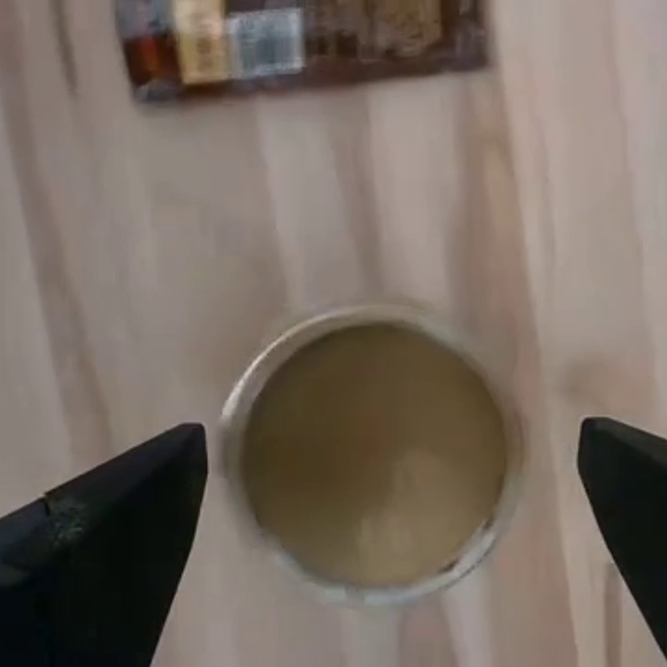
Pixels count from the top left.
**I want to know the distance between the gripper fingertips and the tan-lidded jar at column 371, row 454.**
Roughly 0.005 m.

